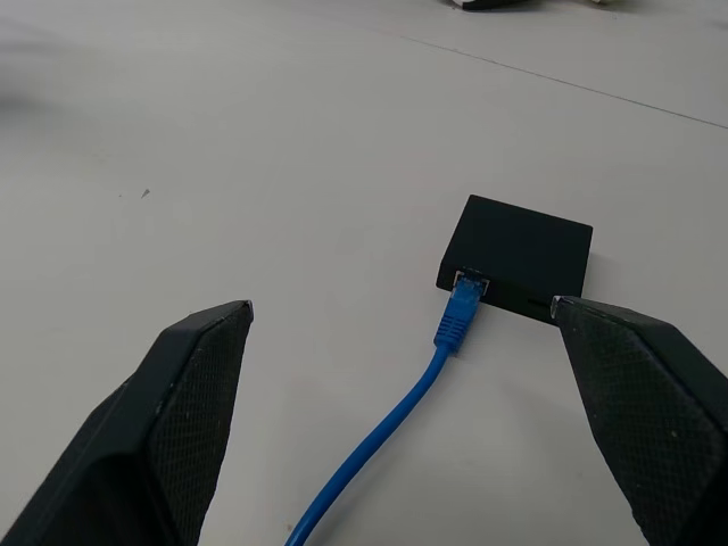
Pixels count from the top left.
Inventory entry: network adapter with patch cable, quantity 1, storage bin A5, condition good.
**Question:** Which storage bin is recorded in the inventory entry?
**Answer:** The recorded storage bin is A5.

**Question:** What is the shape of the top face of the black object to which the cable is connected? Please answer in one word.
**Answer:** Rectangular

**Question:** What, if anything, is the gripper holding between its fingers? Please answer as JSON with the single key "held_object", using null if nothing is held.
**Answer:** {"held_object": null}

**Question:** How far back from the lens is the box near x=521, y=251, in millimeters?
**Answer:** 175 mm.

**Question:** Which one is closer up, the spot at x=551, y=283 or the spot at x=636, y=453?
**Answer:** The spot at x=636, y=453.

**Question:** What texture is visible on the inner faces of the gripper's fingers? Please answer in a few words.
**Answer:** A fine, grid-like texture.

